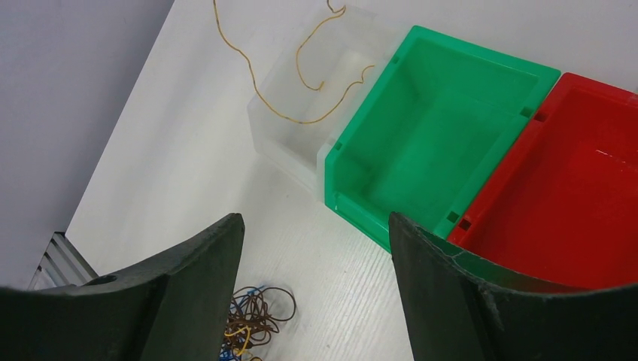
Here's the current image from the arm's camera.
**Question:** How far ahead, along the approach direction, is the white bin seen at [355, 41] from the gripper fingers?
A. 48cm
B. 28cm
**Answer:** B

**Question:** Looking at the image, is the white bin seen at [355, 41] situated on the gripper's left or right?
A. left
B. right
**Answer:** B

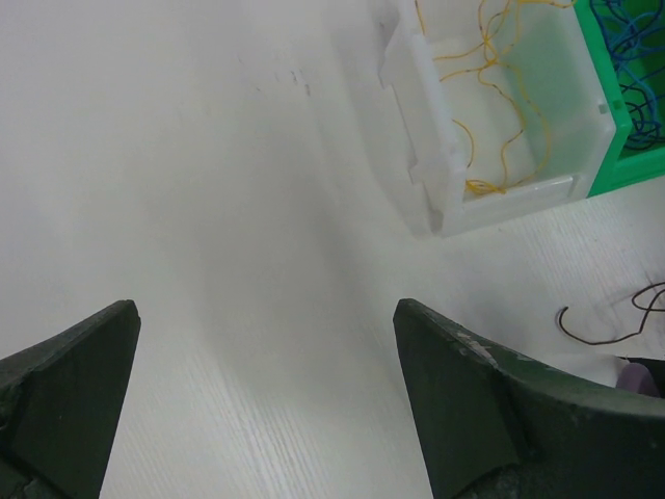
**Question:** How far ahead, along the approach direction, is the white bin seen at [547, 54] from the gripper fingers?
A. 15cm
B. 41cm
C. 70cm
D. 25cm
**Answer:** D

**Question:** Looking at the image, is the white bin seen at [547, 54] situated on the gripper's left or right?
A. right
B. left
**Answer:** A

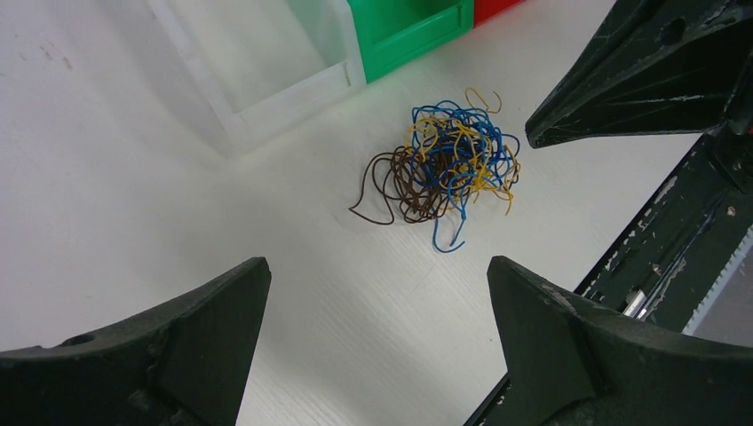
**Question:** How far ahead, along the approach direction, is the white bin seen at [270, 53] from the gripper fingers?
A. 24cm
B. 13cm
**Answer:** A

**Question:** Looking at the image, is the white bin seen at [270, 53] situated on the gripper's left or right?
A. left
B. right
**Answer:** A

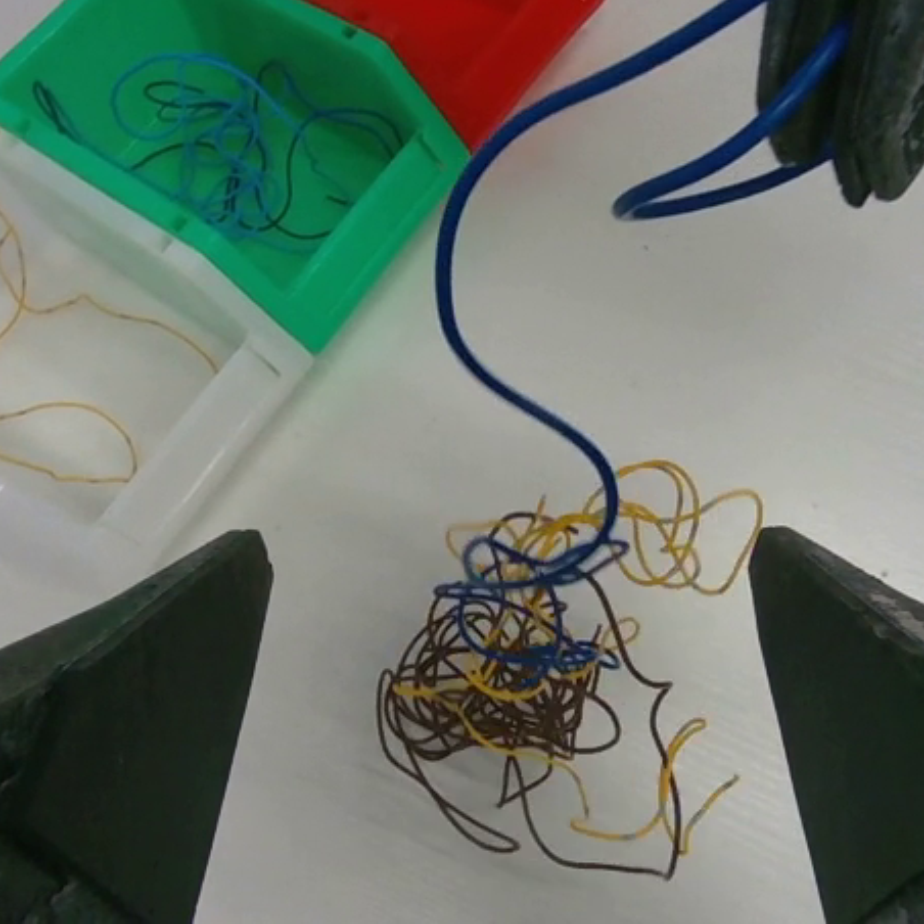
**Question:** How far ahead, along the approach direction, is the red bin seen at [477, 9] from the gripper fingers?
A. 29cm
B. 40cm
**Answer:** B

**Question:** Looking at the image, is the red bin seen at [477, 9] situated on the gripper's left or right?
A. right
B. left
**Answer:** B

